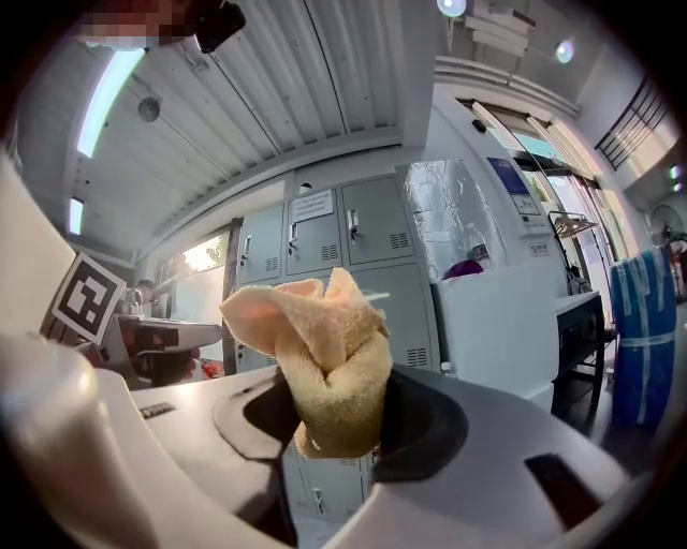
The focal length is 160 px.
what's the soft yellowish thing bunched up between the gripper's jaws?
it's a yellowish cloth, like a small towel.
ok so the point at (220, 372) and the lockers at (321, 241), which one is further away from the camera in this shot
the point at (220, 372)
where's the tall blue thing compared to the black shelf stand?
the tall blue thing is to the right of the black shelf stand.
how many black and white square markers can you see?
just one
